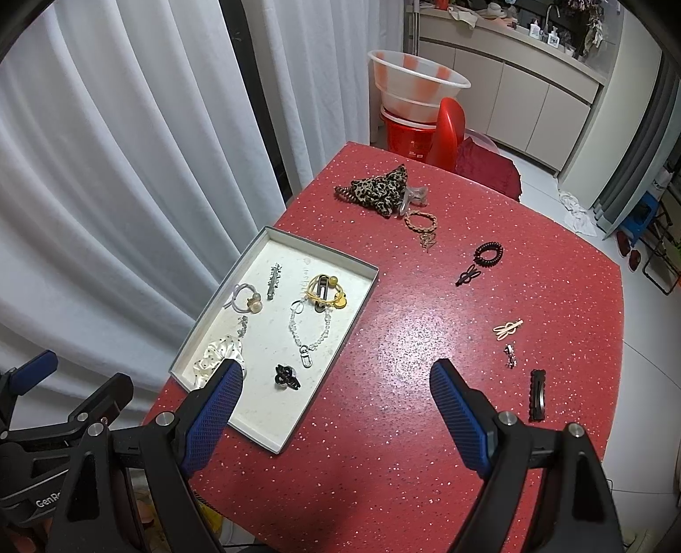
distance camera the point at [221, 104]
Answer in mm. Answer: It's roughly 419 millimeters from the lens.
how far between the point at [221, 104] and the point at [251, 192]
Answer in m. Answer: Straight line: 0.25 meters.
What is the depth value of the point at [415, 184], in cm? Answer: I'd estimate 52 centimeters.
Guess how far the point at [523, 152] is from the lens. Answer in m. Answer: 1.34 meters, roughly.
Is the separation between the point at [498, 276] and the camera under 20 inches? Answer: yes
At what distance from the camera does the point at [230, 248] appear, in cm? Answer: The camera is 60 centimeters from the point at [230, 248].
